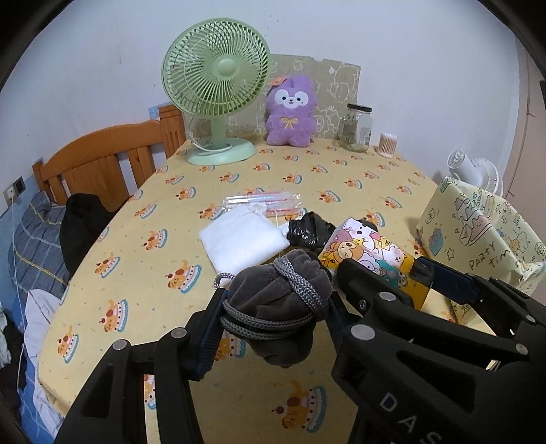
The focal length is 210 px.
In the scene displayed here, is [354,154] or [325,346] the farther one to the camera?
[354,154]

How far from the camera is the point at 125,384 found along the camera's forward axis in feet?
0.138

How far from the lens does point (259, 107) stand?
55.9 cm

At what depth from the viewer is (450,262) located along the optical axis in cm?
17.1

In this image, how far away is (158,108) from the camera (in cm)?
49.6

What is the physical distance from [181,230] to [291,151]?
36.7 cm

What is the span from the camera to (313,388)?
0.123 m

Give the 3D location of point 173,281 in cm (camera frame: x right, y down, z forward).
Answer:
(-10.5, 4.4, 19.5)

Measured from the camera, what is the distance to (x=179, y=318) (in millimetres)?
164

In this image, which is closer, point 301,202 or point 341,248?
point 341,248

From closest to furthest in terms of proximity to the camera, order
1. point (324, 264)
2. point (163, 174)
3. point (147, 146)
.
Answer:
point (324, 264), point (163, 174), point (147, 146)

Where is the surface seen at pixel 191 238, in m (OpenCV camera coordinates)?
(-0.103, -0.001, 0.246)

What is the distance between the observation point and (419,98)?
499 millimetres

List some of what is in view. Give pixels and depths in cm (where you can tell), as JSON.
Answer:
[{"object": "green desk fan", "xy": [214, 79], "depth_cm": 27.8}, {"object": "grey velvet drawstring pouch", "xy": [276, 307], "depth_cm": 9.3}, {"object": "glass jar", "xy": [357, 128]}, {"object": "white cloth bag", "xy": [244, 239], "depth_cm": 18.6}, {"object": "purple plush toy", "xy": [290, 113], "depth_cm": 48.3}]

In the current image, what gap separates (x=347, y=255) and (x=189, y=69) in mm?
380

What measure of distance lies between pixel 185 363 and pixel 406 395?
7.1 centimetres

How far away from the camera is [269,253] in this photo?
183 mm

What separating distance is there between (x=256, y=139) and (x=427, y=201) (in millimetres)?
488
